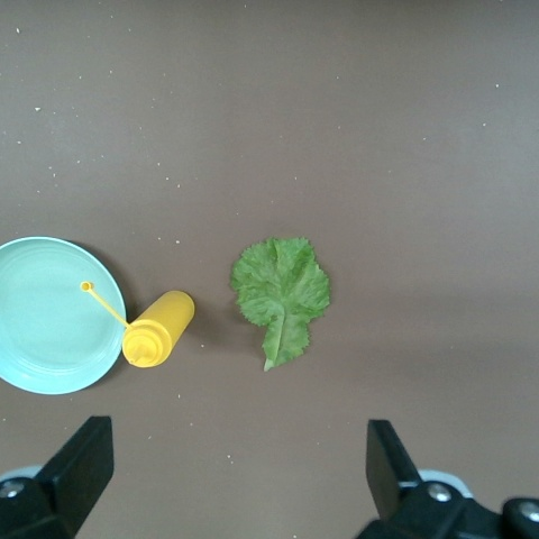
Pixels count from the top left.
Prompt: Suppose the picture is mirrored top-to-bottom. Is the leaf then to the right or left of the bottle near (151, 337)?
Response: right

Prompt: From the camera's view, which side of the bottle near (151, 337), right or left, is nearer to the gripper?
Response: right

